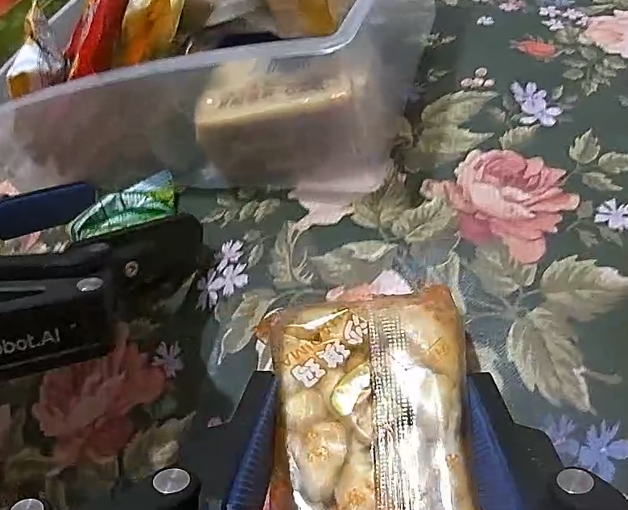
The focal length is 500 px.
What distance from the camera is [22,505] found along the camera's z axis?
6.8 centimetres

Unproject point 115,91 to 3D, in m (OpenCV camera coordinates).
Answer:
(-0.080, -0.065, 0.180)

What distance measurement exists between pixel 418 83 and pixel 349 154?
2.94 inches

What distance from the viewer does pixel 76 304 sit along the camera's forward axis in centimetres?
11.1

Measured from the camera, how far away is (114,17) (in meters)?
0.192

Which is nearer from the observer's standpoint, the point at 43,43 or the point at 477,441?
the point at 477,441

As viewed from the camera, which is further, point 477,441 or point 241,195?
point 241,195

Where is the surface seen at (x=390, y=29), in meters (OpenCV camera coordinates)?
(0.027, -0.087, 0.175)

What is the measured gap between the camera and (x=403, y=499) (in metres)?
0.093

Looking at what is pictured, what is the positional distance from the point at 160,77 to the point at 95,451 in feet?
0.443

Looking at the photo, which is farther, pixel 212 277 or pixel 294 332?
pixel 212 277

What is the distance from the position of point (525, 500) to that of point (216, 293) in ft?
0.431

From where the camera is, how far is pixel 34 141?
231mm

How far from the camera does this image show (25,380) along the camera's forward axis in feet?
0.598

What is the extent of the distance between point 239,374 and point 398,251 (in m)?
0.066

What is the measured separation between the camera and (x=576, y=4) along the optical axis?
24.6cm

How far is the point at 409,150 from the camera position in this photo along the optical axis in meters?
0.199

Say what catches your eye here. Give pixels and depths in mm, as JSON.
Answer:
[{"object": "floral tablecloth", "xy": [582, 153], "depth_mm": 168}]
